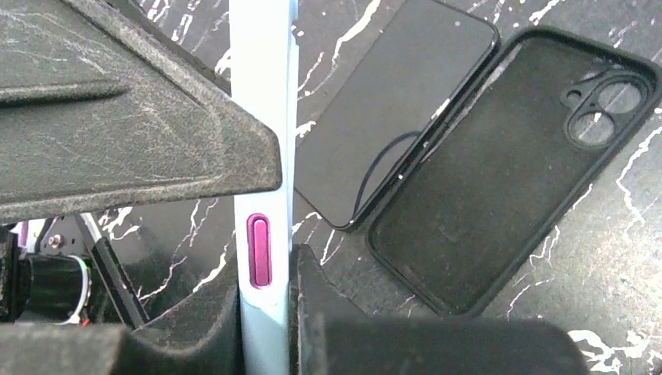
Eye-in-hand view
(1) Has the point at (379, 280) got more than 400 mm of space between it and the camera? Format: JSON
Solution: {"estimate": false}
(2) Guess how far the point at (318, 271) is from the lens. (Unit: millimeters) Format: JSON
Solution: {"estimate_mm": 113}
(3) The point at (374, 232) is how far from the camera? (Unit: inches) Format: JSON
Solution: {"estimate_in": 10.2}
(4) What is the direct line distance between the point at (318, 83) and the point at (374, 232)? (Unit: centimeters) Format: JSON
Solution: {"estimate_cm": 12.0}
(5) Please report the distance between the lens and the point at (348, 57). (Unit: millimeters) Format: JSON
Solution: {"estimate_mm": 306}
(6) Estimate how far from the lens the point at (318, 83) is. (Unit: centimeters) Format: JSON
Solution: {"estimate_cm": 31.4}
